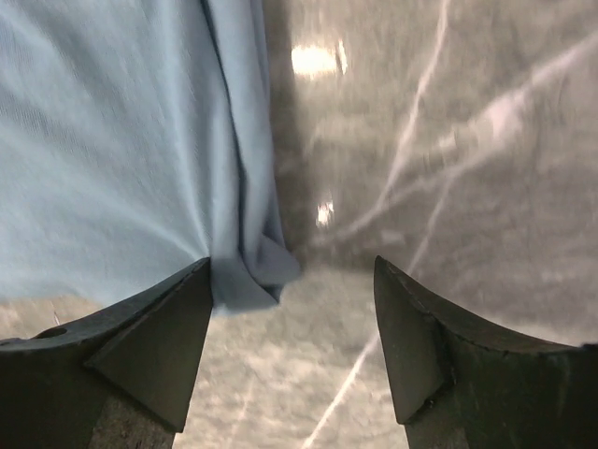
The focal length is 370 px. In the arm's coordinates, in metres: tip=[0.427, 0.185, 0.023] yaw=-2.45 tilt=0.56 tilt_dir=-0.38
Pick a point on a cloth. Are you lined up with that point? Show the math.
Cloth: pixel (137, 170)
Where the gripper would land: (299, 258)
Offset right in the image ≈ -0.069 m
Offset up in the image ≈ 0.035 m
Image right, in the arm's axes = (cos(yaw), sin(yaw)) = (cos(-2.45), sin(-2.45)) = (-0.770, -0.638)
Image up, in the arm's axes = (-sin(yaw), cos(yaw)) = (0.638, -0.770)
Move = offset right · image right + offset up · image up = -0.069 · (-0.770, -0.638) + 0.035 · (0.638, -0.770) = (0.075, 0.017) m
Goal = tip + move = (0.427, 0.185) + (0.075, 0.017) = (0.502, 0.202) m
Distance to move = √(0.075² + 0.017²) = 0.077 m
Lined up (within 0.02 m)? 0.077 ≥ 0.02, so no
